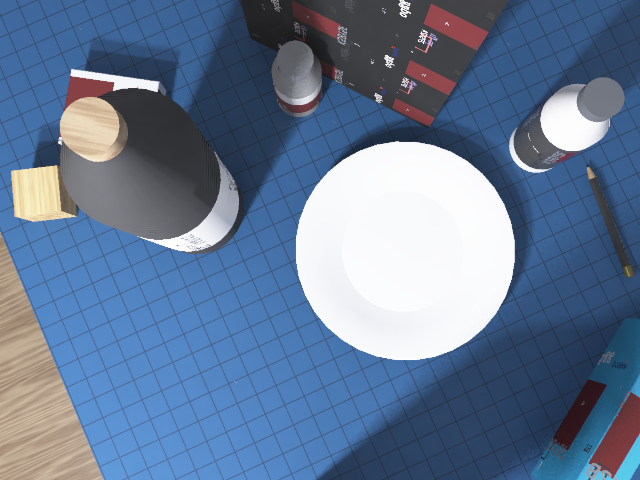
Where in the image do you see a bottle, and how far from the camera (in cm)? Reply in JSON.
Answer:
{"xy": [148, 171], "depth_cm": 39.5}

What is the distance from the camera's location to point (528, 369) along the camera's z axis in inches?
25.60

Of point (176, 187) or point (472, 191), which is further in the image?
point (472, 191)

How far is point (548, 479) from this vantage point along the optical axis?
1.974 feet

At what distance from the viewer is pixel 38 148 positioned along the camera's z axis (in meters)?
0.668

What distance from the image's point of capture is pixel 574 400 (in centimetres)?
64.8

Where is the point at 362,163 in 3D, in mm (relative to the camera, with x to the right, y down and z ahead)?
(39, -71, 648)

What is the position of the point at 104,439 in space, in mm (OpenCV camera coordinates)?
(-198, 183, 645)

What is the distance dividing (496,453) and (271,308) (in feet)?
0.805

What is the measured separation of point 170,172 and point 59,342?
31.9cm

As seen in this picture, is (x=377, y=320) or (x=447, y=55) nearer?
(x=447, y=55)

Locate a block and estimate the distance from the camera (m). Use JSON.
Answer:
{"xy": [41, 194], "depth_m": 0.623}

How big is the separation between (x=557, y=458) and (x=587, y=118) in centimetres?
29.4

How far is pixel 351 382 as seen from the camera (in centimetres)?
64.9

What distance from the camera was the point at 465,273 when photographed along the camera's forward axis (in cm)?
65.2

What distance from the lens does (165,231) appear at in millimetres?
465

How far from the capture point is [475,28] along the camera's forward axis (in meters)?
0.433

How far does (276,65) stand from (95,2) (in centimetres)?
21.9

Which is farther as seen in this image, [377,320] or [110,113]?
[377,320]
